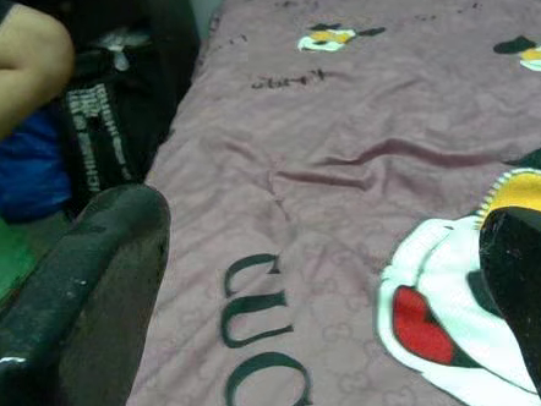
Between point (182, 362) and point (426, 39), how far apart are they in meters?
0.582

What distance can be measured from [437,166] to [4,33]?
2.407 ft

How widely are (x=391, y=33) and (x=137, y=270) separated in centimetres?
74.2

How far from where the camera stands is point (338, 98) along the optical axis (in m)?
0.567

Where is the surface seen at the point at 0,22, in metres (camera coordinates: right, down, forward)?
(-0.432, -0.290, 0.813)

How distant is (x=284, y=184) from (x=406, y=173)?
4.19 inches

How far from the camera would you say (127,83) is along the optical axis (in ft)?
3.772

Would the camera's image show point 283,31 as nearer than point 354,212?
No

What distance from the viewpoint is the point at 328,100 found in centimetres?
57.0

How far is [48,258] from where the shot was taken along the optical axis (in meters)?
0.069

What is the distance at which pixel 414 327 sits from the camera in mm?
271

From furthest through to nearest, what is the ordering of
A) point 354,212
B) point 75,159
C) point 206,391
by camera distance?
point 75,159
point 354,212
point 206,391

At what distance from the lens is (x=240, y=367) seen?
27.2cm

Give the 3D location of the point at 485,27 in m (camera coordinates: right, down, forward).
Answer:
(0.307, -0.251, 0.689)

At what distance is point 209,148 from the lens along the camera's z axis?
51.7 centimetres

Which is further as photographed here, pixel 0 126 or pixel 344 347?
pixel 0 126

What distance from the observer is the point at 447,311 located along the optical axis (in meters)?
0.274

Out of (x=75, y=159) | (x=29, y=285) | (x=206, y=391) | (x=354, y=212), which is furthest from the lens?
(x=75, y=159)

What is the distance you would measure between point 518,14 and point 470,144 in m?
0.417

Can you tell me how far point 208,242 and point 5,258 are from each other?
0.746 m

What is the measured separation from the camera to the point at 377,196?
39.0cm

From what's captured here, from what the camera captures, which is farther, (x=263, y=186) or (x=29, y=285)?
(x=263, y=186)

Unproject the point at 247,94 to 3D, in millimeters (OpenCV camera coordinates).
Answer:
(-29, -138, 635)
